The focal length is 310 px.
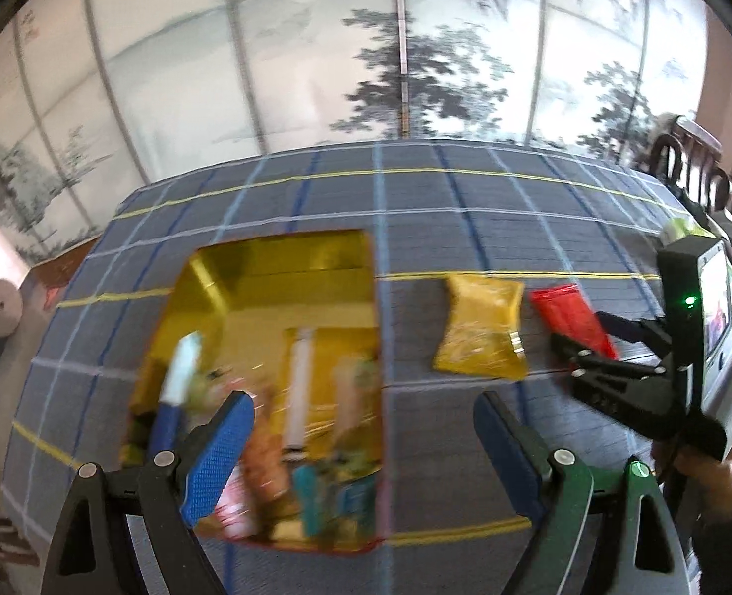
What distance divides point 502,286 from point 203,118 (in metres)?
1.059

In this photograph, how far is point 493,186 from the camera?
1.276 feet

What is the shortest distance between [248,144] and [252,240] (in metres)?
0.877

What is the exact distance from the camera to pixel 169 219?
15.99 inches

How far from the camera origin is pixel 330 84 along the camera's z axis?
0.774m

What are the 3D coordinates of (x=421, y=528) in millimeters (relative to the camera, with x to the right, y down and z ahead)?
(35, 143, 148)

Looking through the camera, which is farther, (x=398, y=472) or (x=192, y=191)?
(x=192, y=191)

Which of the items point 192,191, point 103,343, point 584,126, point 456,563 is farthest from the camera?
point 584,126

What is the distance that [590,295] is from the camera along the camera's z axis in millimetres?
256

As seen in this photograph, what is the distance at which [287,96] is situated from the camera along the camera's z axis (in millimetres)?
803

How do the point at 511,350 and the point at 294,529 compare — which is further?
the point at 511,350

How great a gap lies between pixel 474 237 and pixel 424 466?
0.788 ft

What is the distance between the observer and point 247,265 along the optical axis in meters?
0.282

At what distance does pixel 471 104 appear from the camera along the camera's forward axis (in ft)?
2.726

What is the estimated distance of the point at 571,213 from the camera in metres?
0.348

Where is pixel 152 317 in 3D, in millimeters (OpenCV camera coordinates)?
(-234, 19, 275)

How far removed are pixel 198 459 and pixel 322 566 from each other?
0.143 meters

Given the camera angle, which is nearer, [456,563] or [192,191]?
[456,563]

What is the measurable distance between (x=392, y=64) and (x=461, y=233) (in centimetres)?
74.2

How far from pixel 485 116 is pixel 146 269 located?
1.064 meters

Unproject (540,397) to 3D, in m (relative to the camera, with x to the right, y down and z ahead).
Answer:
(0.134, 0.075, 0.196)

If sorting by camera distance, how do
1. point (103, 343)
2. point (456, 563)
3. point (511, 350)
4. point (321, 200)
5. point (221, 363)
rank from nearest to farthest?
point (456, 563), point (511, 350), point (221, 363), point (103, 343), point (321, 200)

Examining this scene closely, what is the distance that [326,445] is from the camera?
0.542 feet
